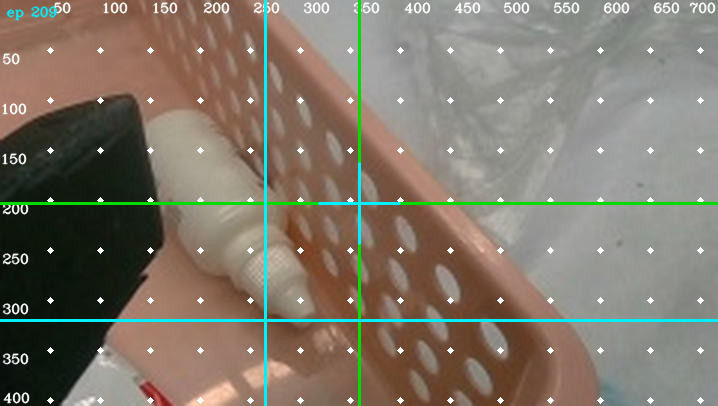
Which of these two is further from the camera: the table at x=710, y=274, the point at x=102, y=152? the table at x=710, y=274
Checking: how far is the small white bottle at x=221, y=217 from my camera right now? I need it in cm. roughly 19.3 centimetres
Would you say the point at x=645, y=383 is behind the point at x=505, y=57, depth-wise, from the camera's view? nope
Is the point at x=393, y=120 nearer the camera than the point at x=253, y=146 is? nope
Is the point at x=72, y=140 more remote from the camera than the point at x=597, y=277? nope
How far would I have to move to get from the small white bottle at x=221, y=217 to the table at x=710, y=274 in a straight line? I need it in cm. roughly 16.6 centimetres
